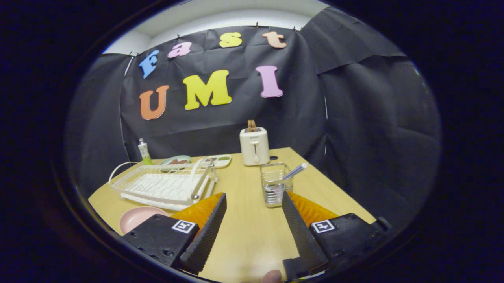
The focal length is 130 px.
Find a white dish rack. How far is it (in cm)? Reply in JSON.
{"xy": [165, 185], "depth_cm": 37.4}
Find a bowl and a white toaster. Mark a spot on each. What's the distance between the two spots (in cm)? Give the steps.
Bowl: at (176, 160), depth: about 64.9 cm
White toaster: at (254, 146), depth: about 53.0 cm
Gap in the image plane: about 48.6 cm
Depth gap = 64.9 - 53.0 = 11.9 cm
Total distance = sqrt(gap in the image plane^2 + depth gap^2) = sqrt(48.6^2 + 11.9^2) = 50.0 cm
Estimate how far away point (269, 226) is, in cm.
21.7
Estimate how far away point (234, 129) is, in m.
0.84
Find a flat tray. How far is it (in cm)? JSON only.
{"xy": [220, 160], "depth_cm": 63.8}
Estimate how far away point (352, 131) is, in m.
0.63
